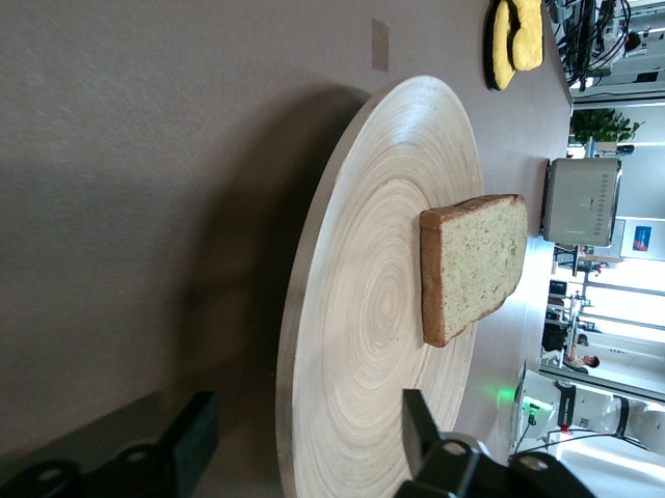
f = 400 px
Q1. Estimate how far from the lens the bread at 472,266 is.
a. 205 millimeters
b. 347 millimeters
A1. b

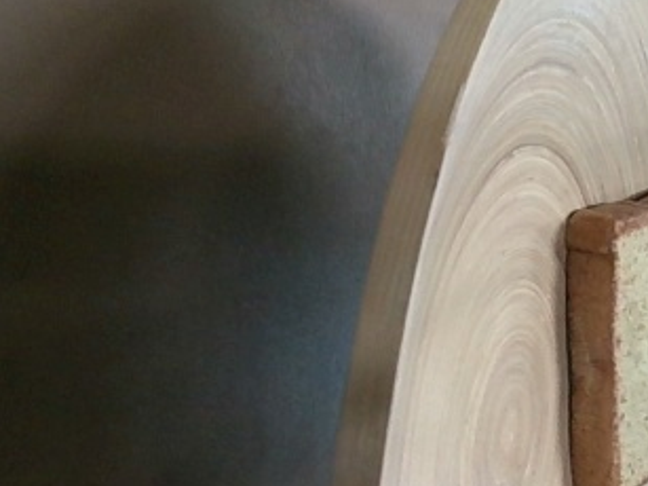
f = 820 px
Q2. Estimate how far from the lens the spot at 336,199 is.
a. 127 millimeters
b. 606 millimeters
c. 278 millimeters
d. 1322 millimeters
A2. c

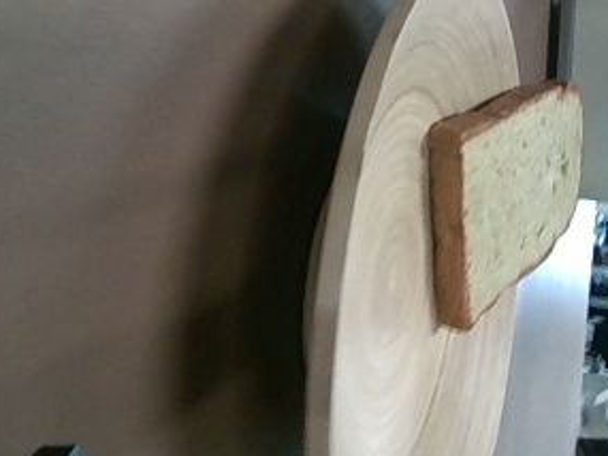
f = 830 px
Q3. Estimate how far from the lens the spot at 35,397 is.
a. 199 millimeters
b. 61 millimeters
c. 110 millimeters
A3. a

